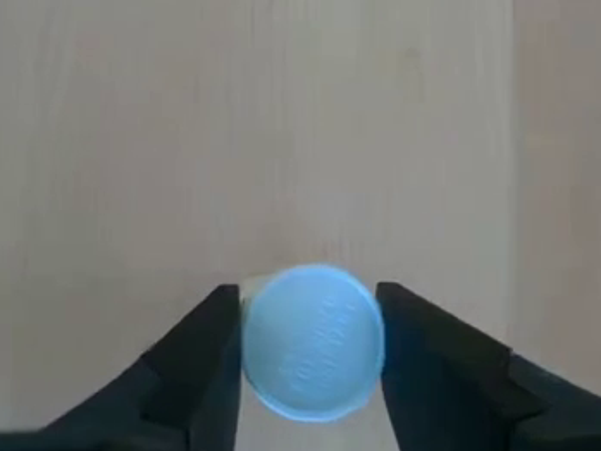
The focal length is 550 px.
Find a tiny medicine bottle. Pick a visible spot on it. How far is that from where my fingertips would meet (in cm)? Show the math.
Where the fingertips would meet: pixel (317, 308), depth ≈ 10.9 cm
Tiny medicine bottle: pixel (314, 339), depth ≈ 9.2 cm
Forward = object depth - fingertip depth = 9.2 - 10.9 = -1.7 cm
Right of the fingertips ≈ -0.2 cm
Down from the fingertips ≈ 0.2 cm
Straight-line distance = √(forward² + right² + down²) = √((-1.7)² + (-0.2)² + 0.2²) = 1.7 cm
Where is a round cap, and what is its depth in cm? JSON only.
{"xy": [252, 348], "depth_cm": 9.2}
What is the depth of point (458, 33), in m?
0.16
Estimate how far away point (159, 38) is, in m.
0.16
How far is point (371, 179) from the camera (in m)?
0.16
